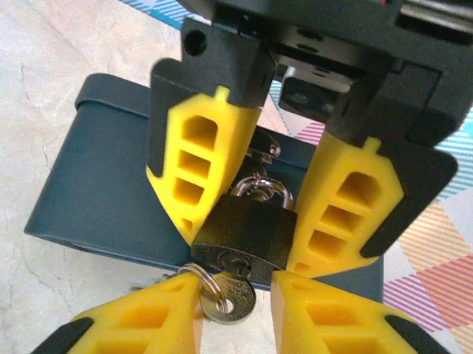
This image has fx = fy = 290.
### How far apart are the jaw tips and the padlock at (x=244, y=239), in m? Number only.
0.016

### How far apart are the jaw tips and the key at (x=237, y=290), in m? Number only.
0.002

